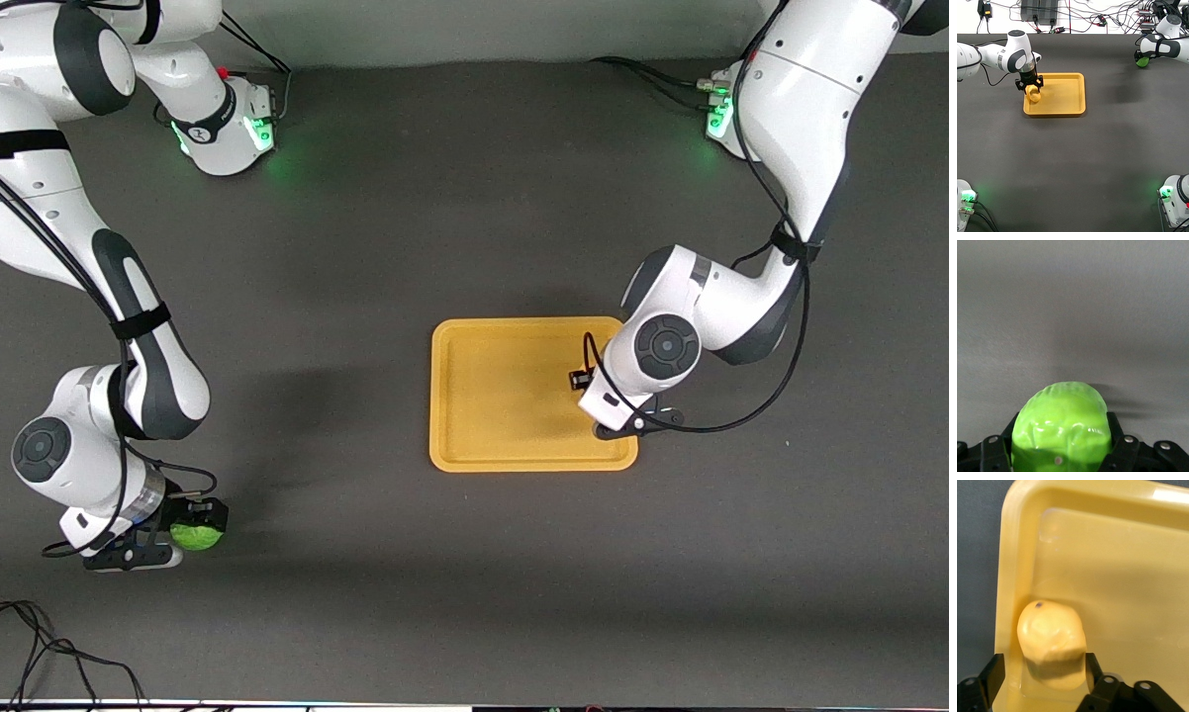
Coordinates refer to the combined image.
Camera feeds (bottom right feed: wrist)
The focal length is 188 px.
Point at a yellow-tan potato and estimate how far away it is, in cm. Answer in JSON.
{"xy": [1051, 642], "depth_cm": 14.7}
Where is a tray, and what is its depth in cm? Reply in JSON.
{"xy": [1132, 577], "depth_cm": 17.7}
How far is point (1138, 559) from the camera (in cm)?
17.1
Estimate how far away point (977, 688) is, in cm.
10.5
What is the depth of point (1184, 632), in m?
0.195
